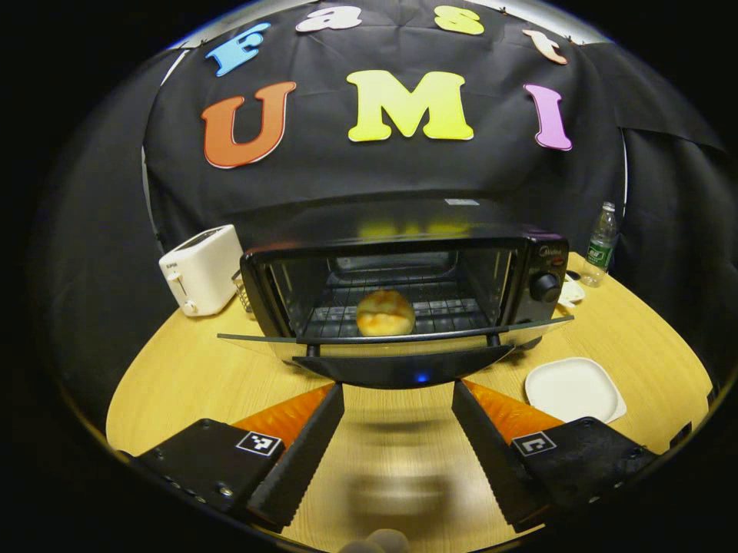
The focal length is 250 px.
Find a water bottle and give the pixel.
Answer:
[600,244]

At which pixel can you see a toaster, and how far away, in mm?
(202,269), 384 mm

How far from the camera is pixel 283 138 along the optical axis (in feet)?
1.631

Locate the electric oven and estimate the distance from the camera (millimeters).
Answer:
(406, 283), 369 millimeters

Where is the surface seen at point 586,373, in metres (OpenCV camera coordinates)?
(0.272, 0.143, 0.196)

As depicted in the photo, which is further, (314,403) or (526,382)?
(526,382)

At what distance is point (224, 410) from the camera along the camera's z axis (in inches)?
9.03

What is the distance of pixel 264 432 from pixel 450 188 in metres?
0.623

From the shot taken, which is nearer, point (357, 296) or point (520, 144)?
point (357, 296)

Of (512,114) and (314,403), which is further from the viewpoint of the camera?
(512,114)

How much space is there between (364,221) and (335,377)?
0.608 feet

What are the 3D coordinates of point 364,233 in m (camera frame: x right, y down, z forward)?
(-0.005, -0.042, 0.212)

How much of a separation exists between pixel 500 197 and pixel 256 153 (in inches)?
25.89

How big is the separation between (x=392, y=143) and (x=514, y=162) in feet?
1.089

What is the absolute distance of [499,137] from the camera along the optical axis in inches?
18.83

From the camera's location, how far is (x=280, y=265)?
0.245m

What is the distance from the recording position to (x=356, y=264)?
40.5 centimetres

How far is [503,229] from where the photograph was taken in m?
0.198

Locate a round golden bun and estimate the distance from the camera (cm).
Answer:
(384,312), 24.1 cm

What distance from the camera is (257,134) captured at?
1.601ft

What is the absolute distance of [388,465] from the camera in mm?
165
